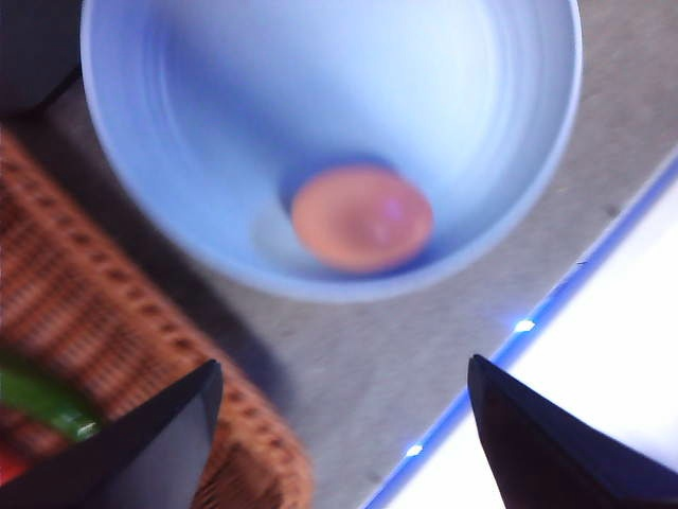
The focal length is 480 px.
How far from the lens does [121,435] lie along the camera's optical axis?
0.283 ft

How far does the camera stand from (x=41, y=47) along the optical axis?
269 mm

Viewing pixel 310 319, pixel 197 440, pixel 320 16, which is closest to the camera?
pixel 197 440

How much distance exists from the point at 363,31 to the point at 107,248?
0.561 feet

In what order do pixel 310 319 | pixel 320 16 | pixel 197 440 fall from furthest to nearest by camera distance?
pixel 310 319 > pixel 320 16 > pixel 197 440

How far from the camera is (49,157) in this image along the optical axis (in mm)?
277

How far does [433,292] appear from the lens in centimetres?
28.9

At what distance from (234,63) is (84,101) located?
0.094m

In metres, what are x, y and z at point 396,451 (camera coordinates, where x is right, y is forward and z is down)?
(0.026, 0.290, 0.119)

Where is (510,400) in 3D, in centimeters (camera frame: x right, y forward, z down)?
(3.3, 10.0, 3.0)

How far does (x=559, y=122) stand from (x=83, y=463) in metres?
0.262

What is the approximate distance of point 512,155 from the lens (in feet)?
0.897

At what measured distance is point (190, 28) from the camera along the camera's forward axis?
0.248m

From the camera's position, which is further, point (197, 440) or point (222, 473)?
point (222, 473)

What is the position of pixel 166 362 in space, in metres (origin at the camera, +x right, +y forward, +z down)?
(-0.105, 0.274, 0.061)

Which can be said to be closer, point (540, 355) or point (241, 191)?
point (241, 191)

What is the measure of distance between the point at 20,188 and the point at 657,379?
14.14 inches

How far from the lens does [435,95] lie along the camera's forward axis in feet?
0.884

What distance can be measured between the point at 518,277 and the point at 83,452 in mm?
257

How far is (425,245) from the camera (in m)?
0.263

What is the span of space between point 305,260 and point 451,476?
0.158 m

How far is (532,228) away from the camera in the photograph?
29.2 cm

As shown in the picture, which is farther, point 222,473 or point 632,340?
point 632,340
